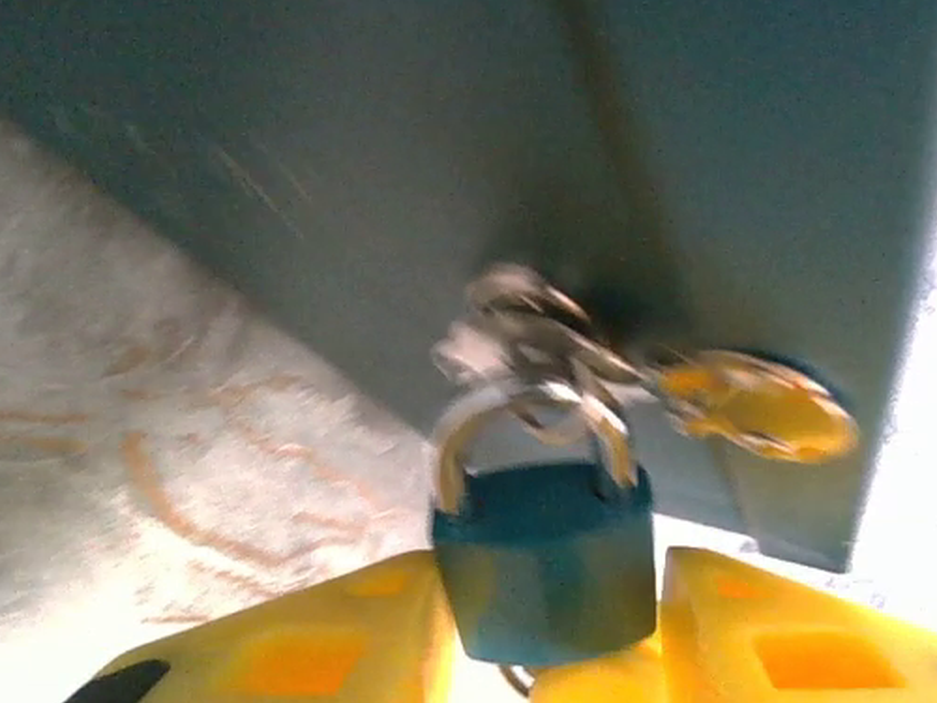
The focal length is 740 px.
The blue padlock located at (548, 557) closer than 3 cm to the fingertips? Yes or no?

Yes.

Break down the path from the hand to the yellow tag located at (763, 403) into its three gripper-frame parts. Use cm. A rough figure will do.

Right: 2 cm / up: 3 cm / back: 0 cm.

